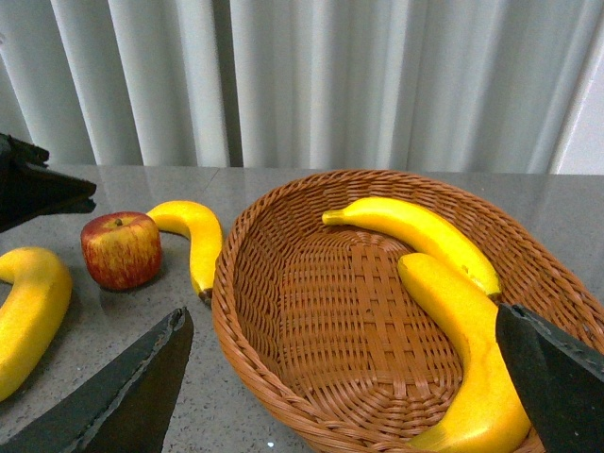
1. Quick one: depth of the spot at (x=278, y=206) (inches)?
approximately 15.2 inches
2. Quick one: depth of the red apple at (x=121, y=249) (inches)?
approximately 13.0 inches
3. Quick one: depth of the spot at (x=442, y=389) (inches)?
approximately 9.8 inches
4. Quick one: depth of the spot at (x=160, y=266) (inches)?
approximately 14.8 inches
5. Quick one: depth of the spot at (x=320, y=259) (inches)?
approximately 15.0 inches
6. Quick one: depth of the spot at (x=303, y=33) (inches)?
approximately 21.9 inches
